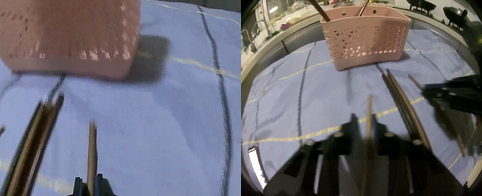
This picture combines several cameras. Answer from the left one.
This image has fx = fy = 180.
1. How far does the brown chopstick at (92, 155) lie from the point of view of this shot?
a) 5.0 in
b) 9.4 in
a
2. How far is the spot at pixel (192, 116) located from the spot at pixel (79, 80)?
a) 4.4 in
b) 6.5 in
a
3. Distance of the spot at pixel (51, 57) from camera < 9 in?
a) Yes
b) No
a
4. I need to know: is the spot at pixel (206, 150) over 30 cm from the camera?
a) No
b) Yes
a
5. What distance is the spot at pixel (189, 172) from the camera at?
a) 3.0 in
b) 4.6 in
b
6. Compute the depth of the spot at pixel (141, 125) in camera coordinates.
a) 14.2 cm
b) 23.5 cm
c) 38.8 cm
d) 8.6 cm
a
